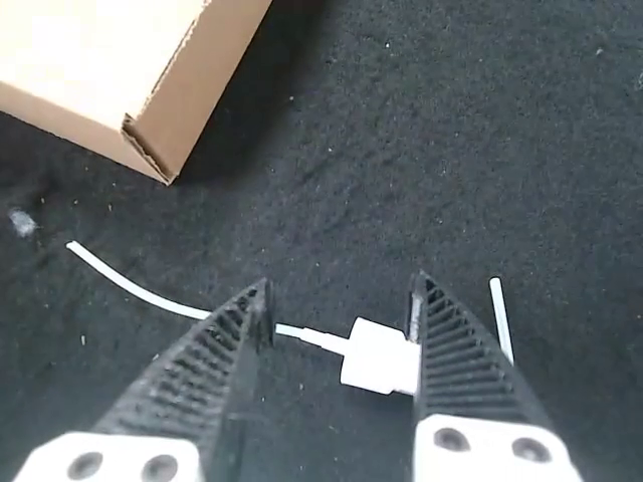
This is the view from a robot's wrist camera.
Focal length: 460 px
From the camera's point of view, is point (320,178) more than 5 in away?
yep

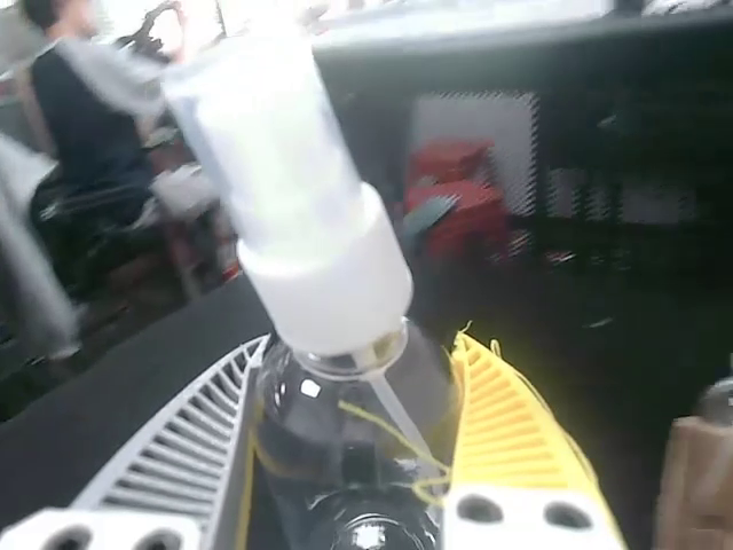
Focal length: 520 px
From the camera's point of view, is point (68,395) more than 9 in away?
yep

